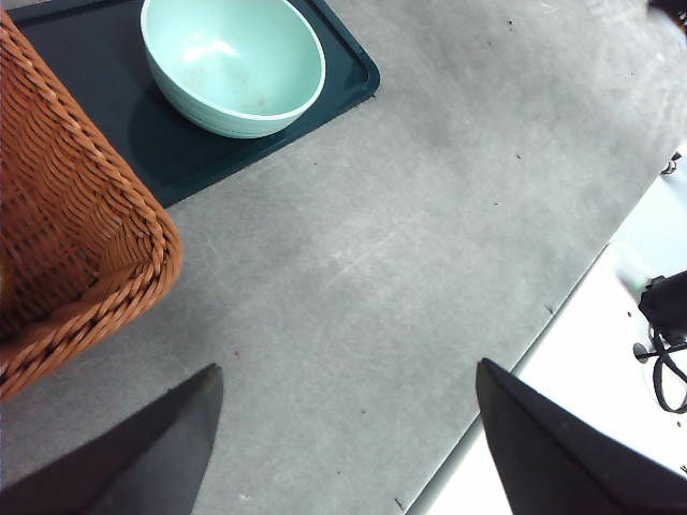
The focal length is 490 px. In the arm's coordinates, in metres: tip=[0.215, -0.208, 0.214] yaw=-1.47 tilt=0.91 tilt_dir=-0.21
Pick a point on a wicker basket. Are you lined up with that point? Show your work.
Wicker basket: at (89, 240)
Spot straight below the gripper: (230, 457)
Offset right in the image ≈ -0.096 m
Offset up in the image ≈ 0.106 m
Image right, in the arm's axes = (cos(yaw), sin(yaw)) = (cos(-1.47), sin(-1.47)) = (0.101, -0.995)
Image up, in the arm's axes = (-sin(yaw), cos(yaw)) = (0.995, 0.101)
Move = offset right × image right + offset up × image up = -0.096 × (0.101, -0.995) + 0.106 × (0.995, 0.101) = (0.096, 0.106) m
Target = tip + move = (0.215, -0.208) + (0.096, 0.106) = (0.311, -0.102) m
Length of the move = √(0.096² + 0.106²) = 0.143 m
Lined up (within 0.02 m)? 0.143 ≥ 0.02, so no
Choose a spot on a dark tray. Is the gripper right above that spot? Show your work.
Dark tray: at (89, 40)
Spot straight below the gripper: (230, 457)
Offset right in the image ≈ -0.131 m
Offset up in the image ≈ 0.261 m
Image right, in the arm's axes = (cos(yaw), sin(yaw)) = (cos(-1.47), sin(-1.47)) = (0.101, -0.995)
Image up, in the arm's axes = (-sin(yaw), cos(yaw)) = (0.995, 0.101)
Move = offset right × image right + offset up × image up = -0.131 × (0.101, -0.995) + 0.261 × (0.995, 0.101) = (0.246, 0.157) m
Target = tip + move = (0.215, -0.208) + (0.246, 0.157) = (0.461, -0.051) m
Length of the move = √(0.246² + 0.157²) = 0.292 m
Lined up (within 0.02 m)? 0.292 ≥ 0.02, so no
